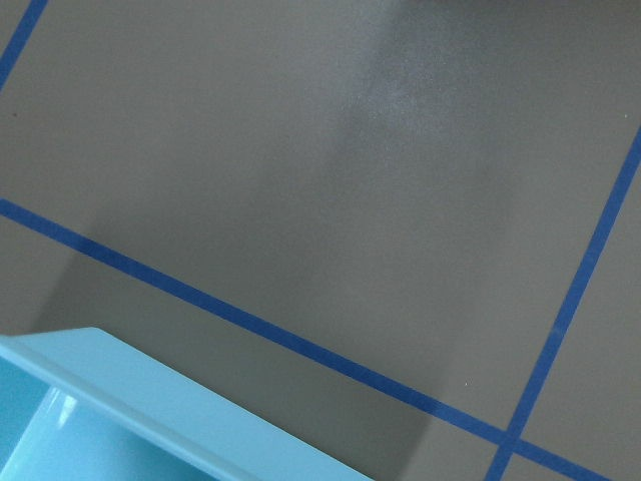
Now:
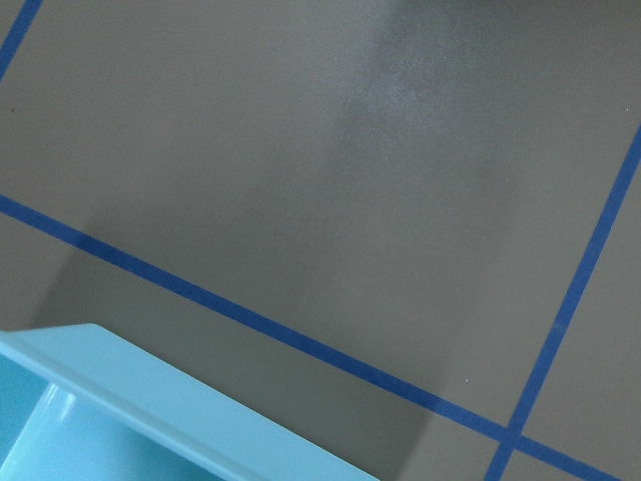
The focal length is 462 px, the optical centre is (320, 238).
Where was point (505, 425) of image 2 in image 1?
[504, 429]
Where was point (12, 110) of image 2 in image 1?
[14, 115]
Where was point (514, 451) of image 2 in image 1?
[513, 455]
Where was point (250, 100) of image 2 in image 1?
[251, 105]
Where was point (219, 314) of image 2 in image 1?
[220, 317]
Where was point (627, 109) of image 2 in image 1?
[625, 115]
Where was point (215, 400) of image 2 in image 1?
[216, 404]
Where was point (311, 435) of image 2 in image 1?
[311, 439]
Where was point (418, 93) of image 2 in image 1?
[418, 99]
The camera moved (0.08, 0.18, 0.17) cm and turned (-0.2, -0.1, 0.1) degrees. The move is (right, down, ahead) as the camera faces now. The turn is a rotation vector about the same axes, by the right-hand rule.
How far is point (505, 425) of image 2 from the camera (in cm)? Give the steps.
Same point in image 1: (504, 429)
Lens distortion: small
Without the rotation = (504, 429) rotated by (0.2, 0.1, -0.1) degrees = (505, 427)
Shift in y = 427 - 425 = 2 px, too small to triangulate
Estimated depth: about 29.6 cm
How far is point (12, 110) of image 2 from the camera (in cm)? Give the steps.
Same point in image 1: (14, 115)
Lens distortion: small
Without the rotation = (14, 115) rotated by (0.2, 0.1, -0.1) degrees = (15, 114)
Shift in y = 114 - 110 = 4 px, too small to triangulate
Estimated depth: about 29.4 cm
